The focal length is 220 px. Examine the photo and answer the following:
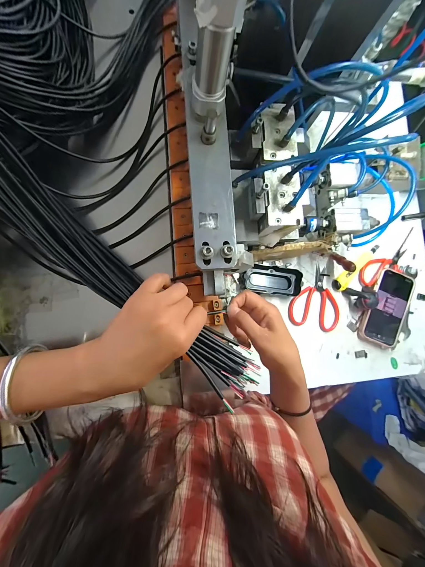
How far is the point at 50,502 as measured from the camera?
151 millimetres

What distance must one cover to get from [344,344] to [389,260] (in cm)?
20.4

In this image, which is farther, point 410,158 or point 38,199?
point 410,158

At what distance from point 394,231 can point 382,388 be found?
2.167 ft

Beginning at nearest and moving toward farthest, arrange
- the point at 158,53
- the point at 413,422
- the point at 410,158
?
the point at 158,53
the point at 410,158
the point at 413,422

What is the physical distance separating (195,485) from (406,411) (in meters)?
0.983

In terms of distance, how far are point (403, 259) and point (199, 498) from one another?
55.7 centimetres

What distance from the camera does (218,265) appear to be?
0.692ft

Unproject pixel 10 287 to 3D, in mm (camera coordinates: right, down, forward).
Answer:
(-238, 5, 262)

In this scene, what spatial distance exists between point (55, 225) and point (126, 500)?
22.7 centimetres

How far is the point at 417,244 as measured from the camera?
48.6 centimetres

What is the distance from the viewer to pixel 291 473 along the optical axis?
0.213 metres

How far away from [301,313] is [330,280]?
0.095m

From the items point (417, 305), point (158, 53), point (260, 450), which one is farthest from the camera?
point (417, 305)

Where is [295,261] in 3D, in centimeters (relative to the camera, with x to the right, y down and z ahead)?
(16.8, -4.4, 44.7)

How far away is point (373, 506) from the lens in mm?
867

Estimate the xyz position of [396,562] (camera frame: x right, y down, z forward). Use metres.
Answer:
(0.697, 1.056, 0.842)

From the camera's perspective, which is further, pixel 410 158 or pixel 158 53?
pixel 410 158

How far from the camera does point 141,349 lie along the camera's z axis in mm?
181

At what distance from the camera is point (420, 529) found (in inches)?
28.60

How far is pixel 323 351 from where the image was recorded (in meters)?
0.438

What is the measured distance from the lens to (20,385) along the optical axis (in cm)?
17.6

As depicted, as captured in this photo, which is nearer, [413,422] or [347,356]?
[347,356]
